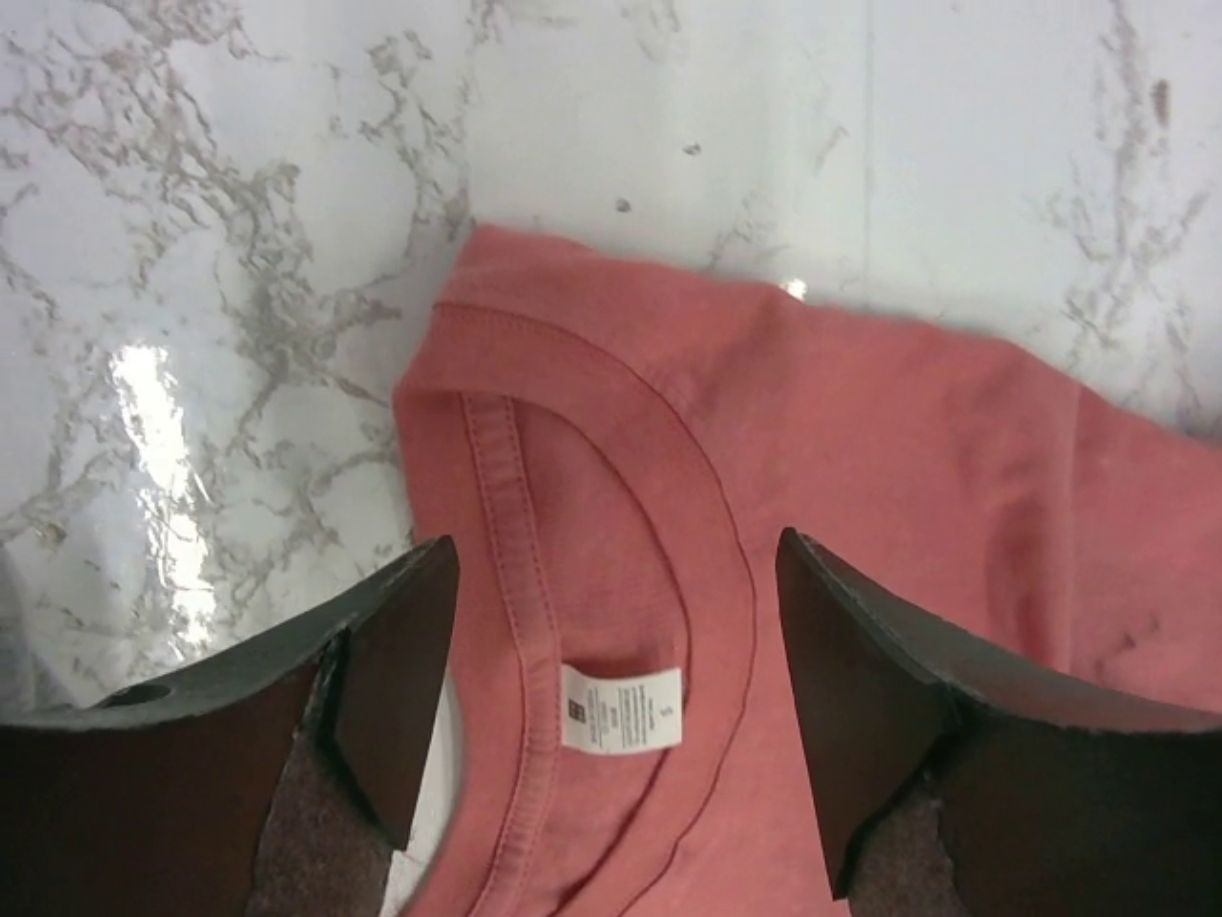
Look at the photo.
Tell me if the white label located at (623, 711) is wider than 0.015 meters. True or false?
true
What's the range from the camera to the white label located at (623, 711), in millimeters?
about 194 millimeters
